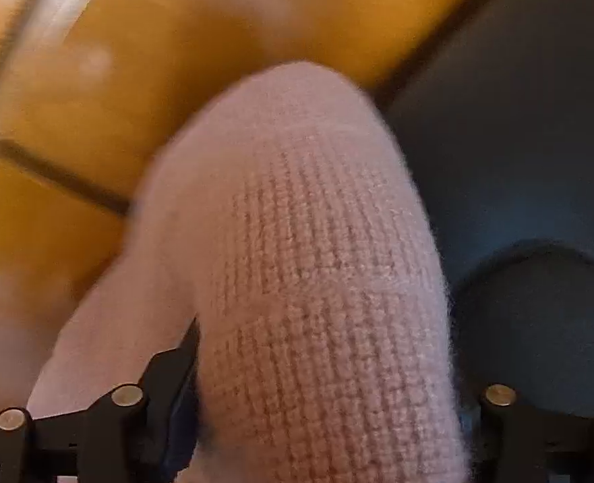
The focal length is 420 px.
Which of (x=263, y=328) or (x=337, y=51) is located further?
(x=337, y=51)

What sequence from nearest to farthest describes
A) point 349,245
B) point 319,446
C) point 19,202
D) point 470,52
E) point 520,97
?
point 319,446
point 349,245
point 520,97
point 470,52
point 19,202

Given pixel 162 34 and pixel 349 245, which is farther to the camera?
pixel 162 34

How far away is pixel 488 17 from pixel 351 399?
18.6 centimetres

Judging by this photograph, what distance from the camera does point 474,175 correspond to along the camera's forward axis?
151 millimetres

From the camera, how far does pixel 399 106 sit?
19.1 centimetres

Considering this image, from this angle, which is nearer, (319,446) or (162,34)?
(319,446)

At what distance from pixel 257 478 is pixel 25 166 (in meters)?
0.197

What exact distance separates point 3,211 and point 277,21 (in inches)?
7.42

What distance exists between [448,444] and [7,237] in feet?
0.820

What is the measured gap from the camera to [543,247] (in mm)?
124

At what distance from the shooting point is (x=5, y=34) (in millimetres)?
141

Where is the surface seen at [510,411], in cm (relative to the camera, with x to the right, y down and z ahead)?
(4.5, 3.7, 7.6)

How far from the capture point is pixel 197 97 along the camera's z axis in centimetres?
20.8

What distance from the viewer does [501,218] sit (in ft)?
0.454

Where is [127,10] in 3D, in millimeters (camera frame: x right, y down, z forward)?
(-80, -106, 163)

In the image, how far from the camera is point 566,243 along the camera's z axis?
4.67 inches

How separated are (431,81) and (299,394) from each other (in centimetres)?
15.9

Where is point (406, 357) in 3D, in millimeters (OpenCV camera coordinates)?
(22, 24, 82)

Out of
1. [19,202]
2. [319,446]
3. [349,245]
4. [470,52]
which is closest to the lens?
[319,446]

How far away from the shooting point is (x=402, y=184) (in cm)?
11.6

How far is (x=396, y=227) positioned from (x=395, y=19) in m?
0.176

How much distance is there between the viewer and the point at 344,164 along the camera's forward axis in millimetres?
113
